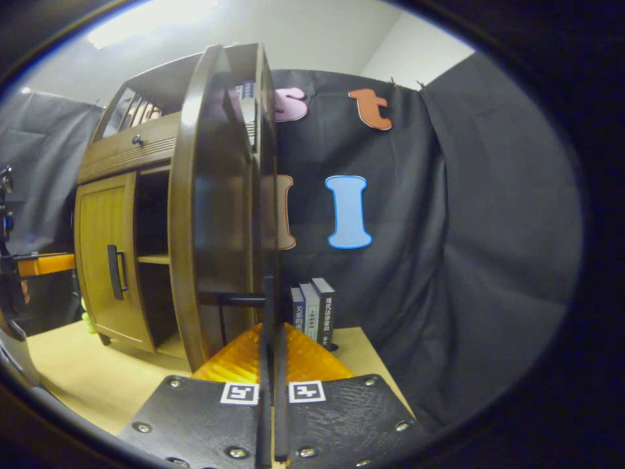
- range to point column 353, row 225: 83 centimetres.
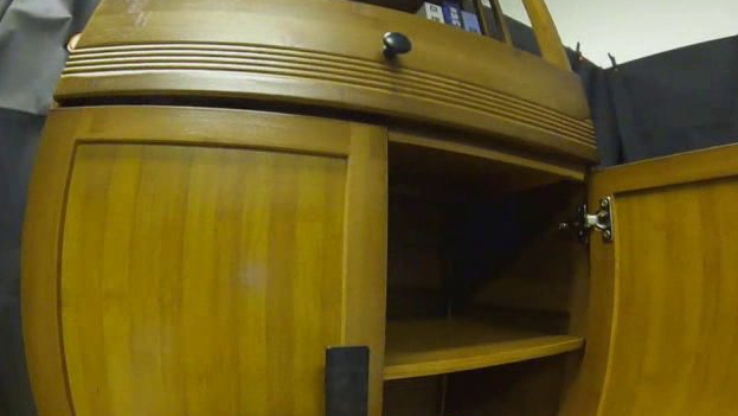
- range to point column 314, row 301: 27 centimetres.
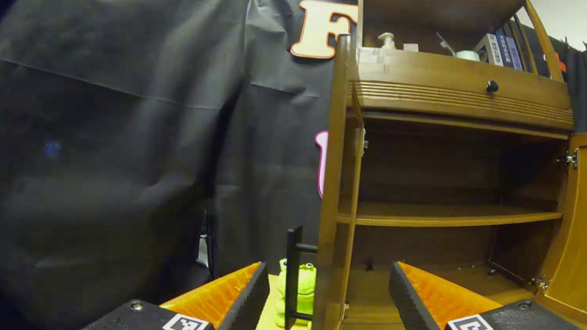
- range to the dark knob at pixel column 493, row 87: 36 centimetres.
